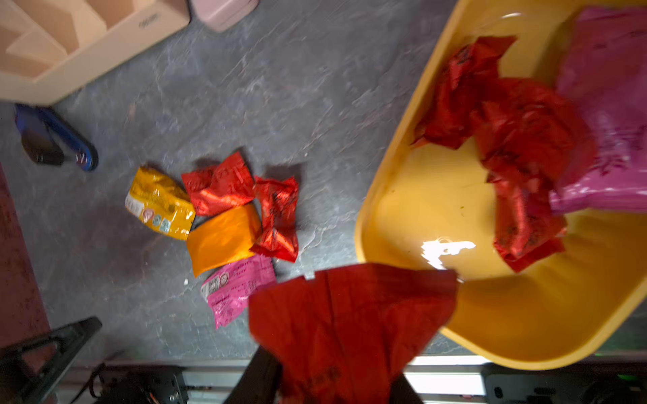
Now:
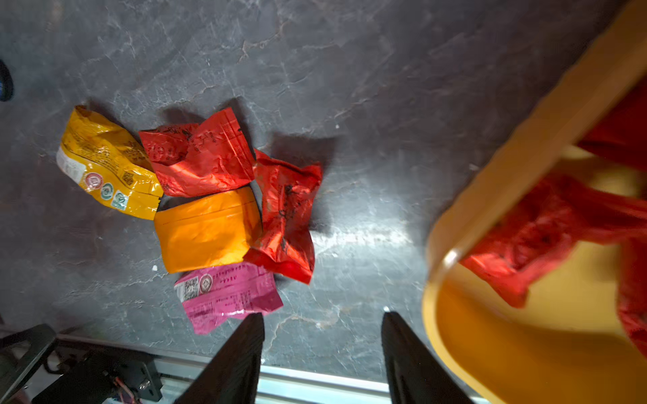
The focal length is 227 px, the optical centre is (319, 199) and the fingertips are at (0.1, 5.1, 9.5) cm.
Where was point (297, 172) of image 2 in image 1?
[280, 185]
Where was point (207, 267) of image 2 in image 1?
[224, 264]
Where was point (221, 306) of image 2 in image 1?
[235, 292]
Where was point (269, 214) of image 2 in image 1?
[266, 219]
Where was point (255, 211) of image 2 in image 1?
[257, 220]
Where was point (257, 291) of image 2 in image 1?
[261, 280]
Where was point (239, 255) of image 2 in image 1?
[246, 250]
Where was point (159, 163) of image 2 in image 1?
[193, 191]
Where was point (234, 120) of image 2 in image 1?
[241, 159]
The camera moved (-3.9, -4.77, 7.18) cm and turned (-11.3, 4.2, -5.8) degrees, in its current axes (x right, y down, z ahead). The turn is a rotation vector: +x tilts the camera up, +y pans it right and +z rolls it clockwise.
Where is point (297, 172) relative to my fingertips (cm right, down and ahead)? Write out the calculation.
Same point in image 1: (280, 185)
Lens distortion: small
Without the rotation = (280, 185) rotated by (11.3, -4.2, 5.8) degrees = (265, 133)
Parallax in y = 133 - 172 = -39 px
Pixels from centre = 133 - 199 = -66 px
Depth = (focal length × move down - pixels from centre × move ahead) / parallax = (227 × (-4.77) - (-66) × 7.18) / (-39) = (-1082.79 - (-473.88)) / (-39) = -608.91 / (-39) = 15.6 cm
Right of the camera = (x - centre x) × depth / focal length = (297 - 319) × 15.6 / 227 = -1.5 cm
Down from the camera = (y - centre y) × depth / focal length = (172 - 199) × 15.6 / 227 = -1.9 cm
Offset = (right, down, depth) - fingertips = (-1.5, -1.9, 15.6) - (0.1, 5.1, 9.5) = (-1.6, -7.0, 6.1) cm
Between the fingers? no
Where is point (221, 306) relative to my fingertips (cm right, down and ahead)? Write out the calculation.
Same point in image 1: (235, 292)
Lens distortion: small
Without the rotation = (235, 292) rotated by (11.3, -4.2, 5.8) degrees = (214, 236)
Parallax in y = 236 - 306 = -70 px
Pixels from centre = 236 - 199 = 37 px
Depth = (focal length × move down - pixels from centre × move ahead) / parallax = (227 × (-4.77) - 37 × 7.18) / (-70) = (-1082.79 - 265.66) / (-70) = -1348.45 / (-70) = 19.3 cm
Right of the camera ≈ -8.3 cm
Down from the camera ≈ 8.5 cm
Offset = (right, down, depth) - fingertips = (-8.3, 8.5, 19.3) - (0.1, 5.1, 9.5) = (-8.4, 3.4, 9.8) cm
Between the fingers? no
